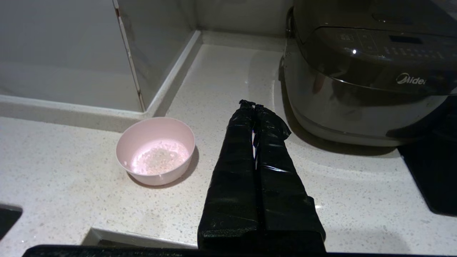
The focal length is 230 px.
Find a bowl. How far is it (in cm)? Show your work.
Pixel: (156, 143)
Endpoints: (143, 183), (165, 117)
Apparent size = √((165 - 143)² + (183 - 117)²) = 70 px
Actual size ≈ 11.7 cm
Distance from the camera = focal length · actual size / apparent size = 230 · 11.7 / 70 = 38.4 cm
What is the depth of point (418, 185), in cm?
38.9
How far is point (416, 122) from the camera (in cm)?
37.3
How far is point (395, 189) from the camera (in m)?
0.386
